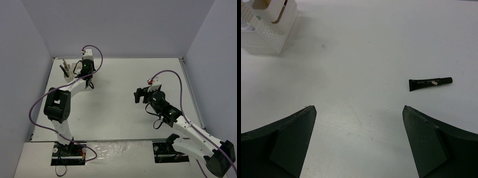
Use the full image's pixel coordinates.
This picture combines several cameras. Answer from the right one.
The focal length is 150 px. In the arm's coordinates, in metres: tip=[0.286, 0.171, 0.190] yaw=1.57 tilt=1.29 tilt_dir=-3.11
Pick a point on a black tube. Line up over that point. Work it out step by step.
Black tube: at (430, 83)
Where the gripper would land: (371, 134)
Offset right in the picture ≈ 0.141 m
Offset up in the picture ≈ 0.107 m
Picture right, in the arm's axes = (cos(yaw), sin(yaw)) = (cos(1.57), sin(1.57)) = (0.001, 1.000)
Picture up, in the arm's axes = (-sin(yaw), cos(yaw)) = (-1.000, 0.001)
Move = offset right × picture right + offset up × picture up = 0.141 × (0.001, 1.000) + 0.107 × (-1.000, 0.001) = (-0.107, 0.141) m
Target = tip + move = (0.286, 0.171) + (-0.107, 0.141) = (0.179, 0.312) m
Distance to move = √((-0.107)² + 0.141²) = 0.177 m
Lined up already (within 0.02 m)? 0.177 ≥ 0.02, so no
